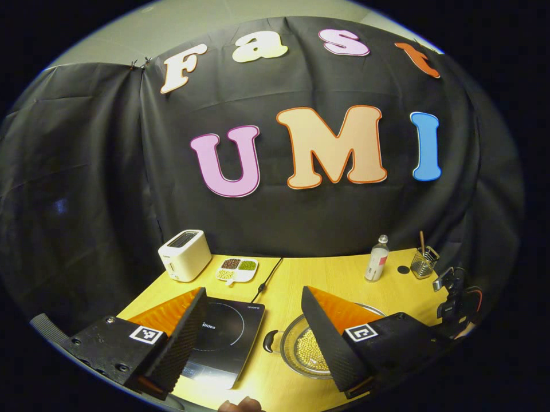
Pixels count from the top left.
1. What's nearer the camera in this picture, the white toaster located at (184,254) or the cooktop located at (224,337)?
The cooktop.
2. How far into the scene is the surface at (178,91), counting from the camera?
23.8 inches.
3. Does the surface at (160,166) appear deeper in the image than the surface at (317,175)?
Yes.
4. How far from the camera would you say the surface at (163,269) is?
33.2 inches.
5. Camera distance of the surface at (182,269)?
23.7 inches.
